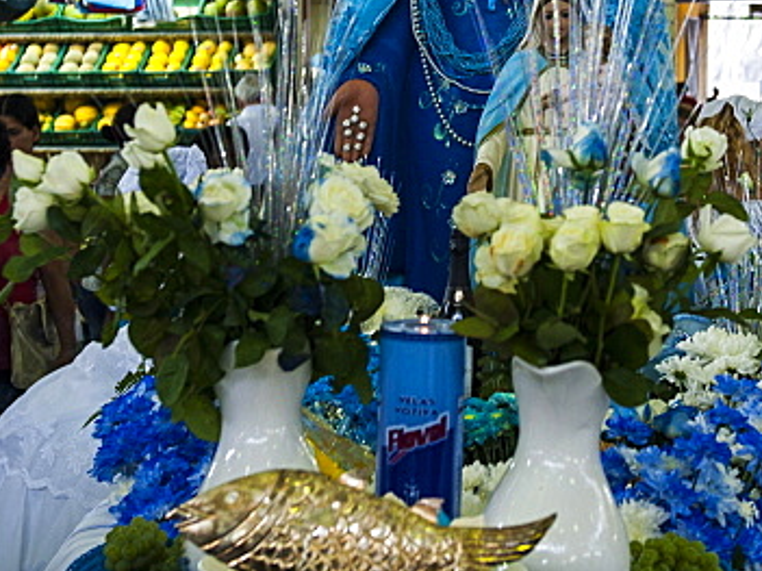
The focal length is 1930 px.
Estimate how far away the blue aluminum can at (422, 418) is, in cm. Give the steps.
Endpoints: (425, 320), (414, 505)
Real size ≈ 24.3 cm
Size in the image = √((425 − 414)² + (505 − 320)²) = 185 px
Depth = focal length × real size / size in the image = 1930 × 24.3 / 185 = 253.5 cm
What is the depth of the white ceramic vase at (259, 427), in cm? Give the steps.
Endpoints: (233, 346), (233, 479)
Real size ≈ 17.7 cm
Size in the image = 479 − 346 = 133 px
Depth = focal length × real size / size in the image = 1930 × 17.7 / 133 = 256.8 cm
